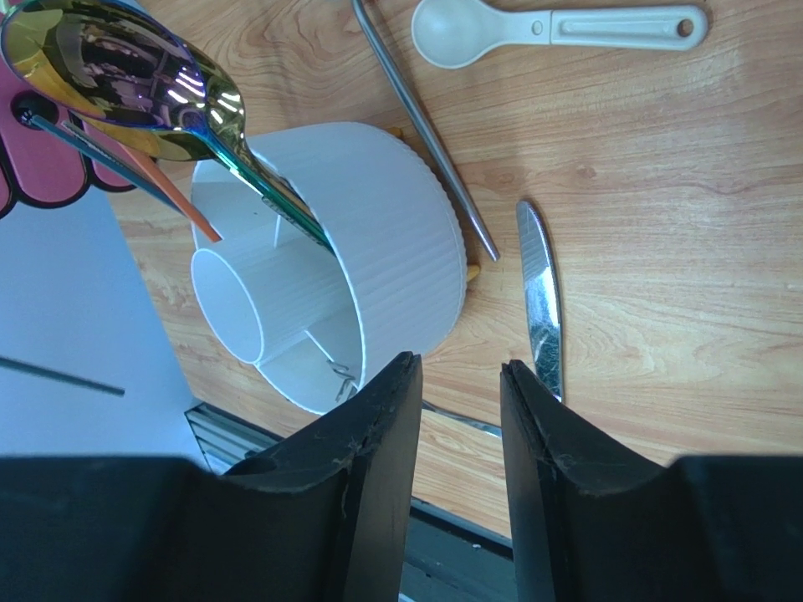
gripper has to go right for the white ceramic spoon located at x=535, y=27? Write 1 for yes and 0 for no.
1
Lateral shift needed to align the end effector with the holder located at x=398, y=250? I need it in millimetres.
left by 28 mm
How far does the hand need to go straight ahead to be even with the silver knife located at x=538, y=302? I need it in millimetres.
roughly 100 mm
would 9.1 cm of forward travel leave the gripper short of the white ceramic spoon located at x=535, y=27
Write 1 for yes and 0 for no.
1
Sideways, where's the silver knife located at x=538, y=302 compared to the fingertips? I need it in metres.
right by 0.041 m
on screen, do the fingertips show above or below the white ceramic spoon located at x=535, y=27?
below
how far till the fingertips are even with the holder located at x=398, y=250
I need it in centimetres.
roughly 8.8 cm
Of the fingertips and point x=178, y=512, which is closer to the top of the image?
the fingertips
